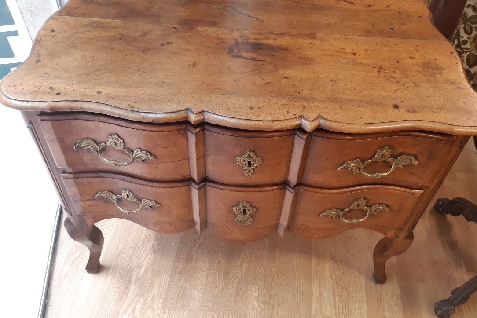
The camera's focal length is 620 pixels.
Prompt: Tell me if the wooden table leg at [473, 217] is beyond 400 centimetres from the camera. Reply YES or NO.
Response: NO.

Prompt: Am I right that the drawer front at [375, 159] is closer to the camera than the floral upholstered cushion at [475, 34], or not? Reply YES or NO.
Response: YES.

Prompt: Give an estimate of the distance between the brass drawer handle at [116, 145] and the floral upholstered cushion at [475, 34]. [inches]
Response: 65.0 inches.

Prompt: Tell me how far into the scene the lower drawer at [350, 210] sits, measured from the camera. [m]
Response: 1.756 metres.

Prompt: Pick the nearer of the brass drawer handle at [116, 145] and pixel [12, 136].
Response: The brass drawer handle at [116, 145].

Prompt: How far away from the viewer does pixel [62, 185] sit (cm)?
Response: 171.8 centimetres.

